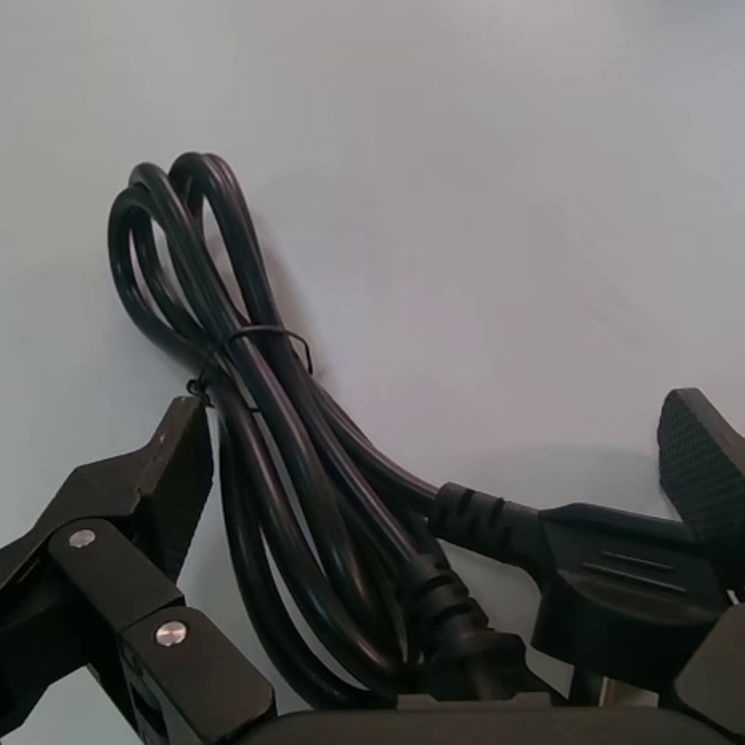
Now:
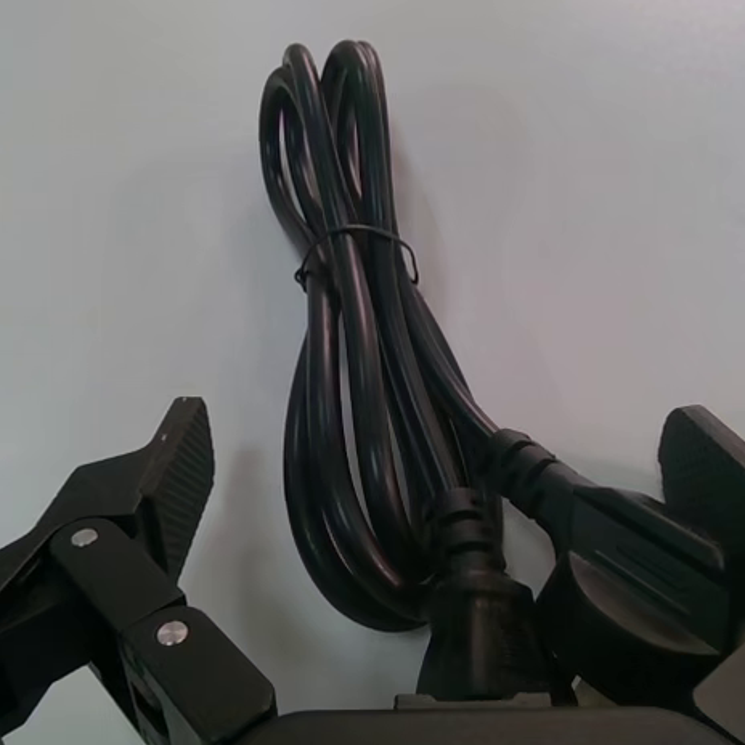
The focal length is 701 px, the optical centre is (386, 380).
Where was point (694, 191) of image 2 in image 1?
[549, 263]
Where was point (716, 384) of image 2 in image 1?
[578, 460]
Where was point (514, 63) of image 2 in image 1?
[376, 141]
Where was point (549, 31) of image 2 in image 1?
[407, 106]
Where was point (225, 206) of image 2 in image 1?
[105, 308]
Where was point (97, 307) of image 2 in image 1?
out of view
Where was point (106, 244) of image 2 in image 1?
out of view
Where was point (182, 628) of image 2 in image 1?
on the gripper
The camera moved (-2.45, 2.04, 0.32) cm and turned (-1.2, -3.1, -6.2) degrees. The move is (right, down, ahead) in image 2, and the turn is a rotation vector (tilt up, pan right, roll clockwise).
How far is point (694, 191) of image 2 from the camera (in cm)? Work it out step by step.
Match in image 1: (549, 263)
Lens distortion: small
With the camera's turn undone = (549, 263) rotated by (1.2, 3.1, 6.2) degrees = (603, 267)
Parallax in x = 603 - 694 = -91 px
Pixels from centre = 603 - 386 = 217 px
Depth = (focal length × move right - pixels from centre × move ahead) / parallax = (701 × (-2.45) - 217 × 0.32) / (-91) = (-1717.45 - 69.44) / (-91) = -1786.89 / (-91) = 19.6 cm
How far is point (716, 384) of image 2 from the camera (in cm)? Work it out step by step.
Match in image 1: (578, 460)
Lens distortion: small
With the camera's turn undone = (578, 460) rotated by (1.2, 3.1, 6.2) degrees = (610, 469)
Parallax in x = 610 - 716 = -106 px
Pixels from centre = 610 - 386 = 224 px
Depth = (focal length × move right - pixels from centre × move ahead) / parallax = (701 × (-2.45) - 224 × 0.32) / (-106) = (-1717.45 - 71.68) / (-106) = -1789.13 / (-106) = 16.9 cm
